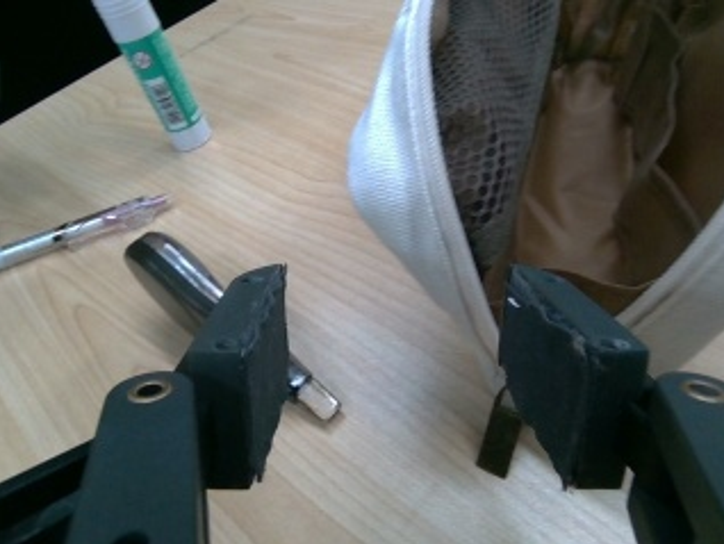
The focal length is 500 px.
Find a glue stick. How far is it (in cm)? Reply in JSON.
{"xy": [162, 80], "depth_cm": 27.9}
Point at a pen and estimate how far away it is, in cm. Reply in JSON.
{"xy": [128, 215], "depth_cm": 26.8}
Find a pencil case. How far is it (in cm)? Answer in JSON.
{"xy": [595, 139], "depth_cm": 23.2}
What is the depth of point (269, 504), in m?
0.158
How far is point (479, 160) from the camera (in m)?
0.128
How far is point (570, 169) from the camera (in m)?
0.224
